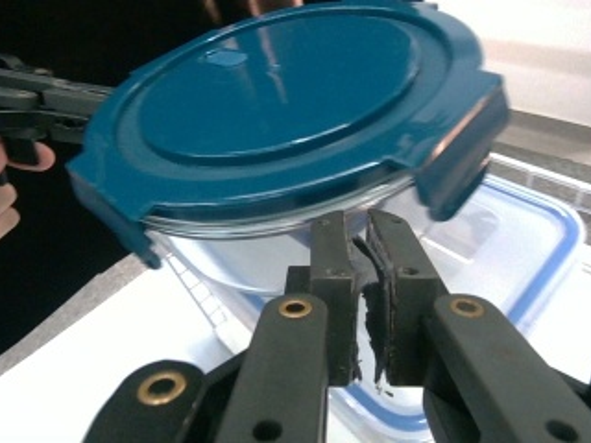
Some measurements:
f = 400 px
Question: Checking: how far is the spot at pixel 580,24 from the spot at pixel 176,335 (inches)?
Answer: about 60.3 in

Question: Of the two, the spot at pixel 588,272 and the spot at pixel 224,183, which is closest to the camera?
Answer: the spot at pixel 224,183

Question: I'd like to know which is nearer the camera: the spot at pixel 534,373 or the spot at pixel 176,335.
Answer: the spot at pixel 534,373

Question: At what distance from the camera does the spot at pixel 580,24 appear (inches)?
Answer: about 49.1 in

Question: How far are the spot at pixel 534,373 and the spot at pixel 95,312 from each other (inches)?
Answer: about 23.7 in

